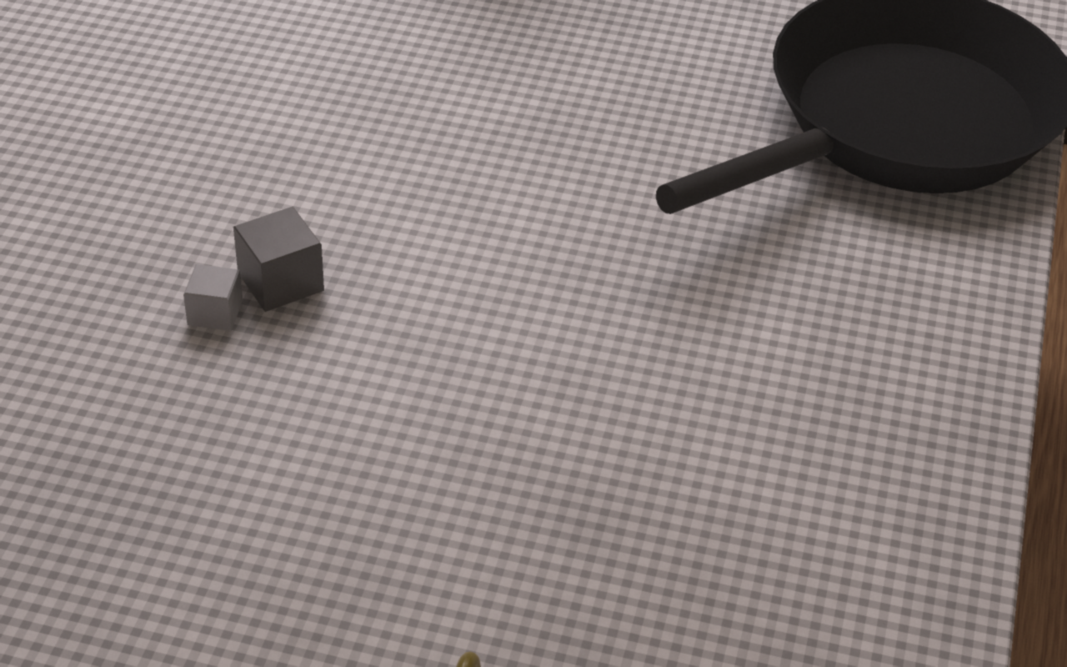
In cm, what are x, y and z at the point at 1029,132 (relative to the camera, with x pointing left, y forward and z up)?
(-39.5, 154.5, 16.0)

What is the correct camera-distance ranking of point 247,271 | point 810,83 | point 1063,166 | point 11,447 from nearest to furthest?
point 11,447 → point 247,271 → point 810,83 → point 1063,166

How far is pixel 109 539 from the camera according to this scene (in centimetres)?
122.4

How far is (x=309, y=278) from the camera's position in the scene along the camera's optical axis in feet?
4.514

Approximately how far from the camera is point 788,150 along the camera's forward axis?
4.736ft

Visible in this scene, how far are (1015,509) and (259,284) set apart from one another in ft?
1.760

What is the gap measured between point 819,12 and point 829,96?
0.076 m

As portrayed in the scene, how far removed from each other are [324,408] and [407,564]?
14.6 cm

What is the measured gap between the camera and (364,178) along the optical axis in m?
1.484

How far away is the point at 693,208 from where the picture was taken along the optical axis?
1.471 m

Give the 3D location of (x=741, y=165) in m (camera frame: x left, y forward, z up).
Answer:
(-0.151, 1.413, 0.122)

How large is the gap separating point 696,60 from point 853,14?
136mm

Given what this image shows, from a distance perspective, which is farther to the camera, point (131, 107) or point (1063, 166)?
point (1063, 166)

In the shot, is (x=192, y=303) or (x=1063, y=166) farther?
(x=1063, y=166)

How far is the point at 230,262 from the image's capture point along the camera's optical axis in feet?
4.630

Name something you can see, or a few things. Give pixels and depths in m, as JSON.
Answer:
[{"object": "cube", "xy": [212, 297], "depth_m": 1.339}]

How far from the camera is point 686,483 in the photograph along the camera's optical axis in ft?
4.177

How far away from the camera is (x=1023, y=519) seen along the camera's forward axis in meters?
1.261
